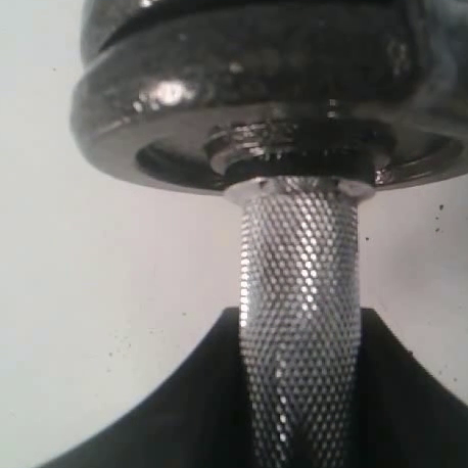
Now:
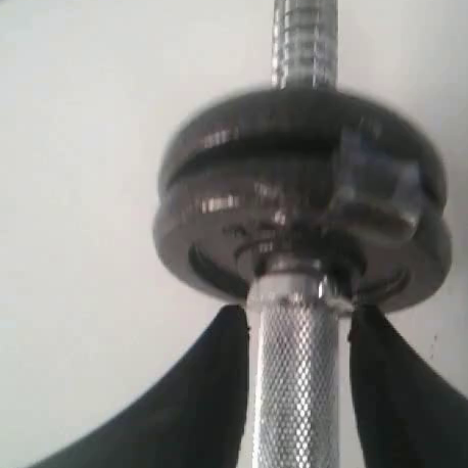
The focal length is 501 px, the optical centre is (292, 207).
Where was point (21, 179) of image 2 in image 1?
out of view
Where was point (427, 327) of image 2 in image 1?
[428, 222]
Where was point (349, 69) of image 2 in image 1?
out of view
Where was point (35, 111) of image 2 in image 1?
out of view
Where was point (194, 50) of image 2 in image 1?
out of view
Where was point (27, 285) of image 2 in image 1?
out of view
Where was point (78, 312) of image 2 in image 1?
[17, 227]
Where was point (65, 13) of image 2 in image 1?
out of view
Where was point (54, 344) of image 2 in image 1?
out of view
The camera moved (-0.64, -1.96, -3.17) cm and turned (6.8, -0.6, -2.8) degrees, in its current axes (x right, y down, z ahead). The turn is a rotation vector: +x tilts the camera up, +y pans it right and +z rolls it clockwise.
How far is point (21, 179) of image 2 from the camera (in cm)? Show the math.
Same point in image 1: out of view, so can't triangulate
Depth ≈ 22.7 cm
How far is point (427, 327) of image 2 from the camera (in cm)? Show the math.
Same point in image 1: (428, 222)
Lens distortion: small
Without the rotation = (428, 222) rotated by (-6.8, 0.6, 2.8) degrees = (433, 289)
Parallax in y = 289 - 327 = -38 px
Pixels from centre = 289 - 207 = 82 px
Depth = (focal length × move down - pixels from centre × move ahead) / parallax = (501 × (-1.96) - 82 × (-3.17)) / (-38) = (-981.96 - (-259.94)) / (-38) = -722.02 / (-38) = 19.0 cm
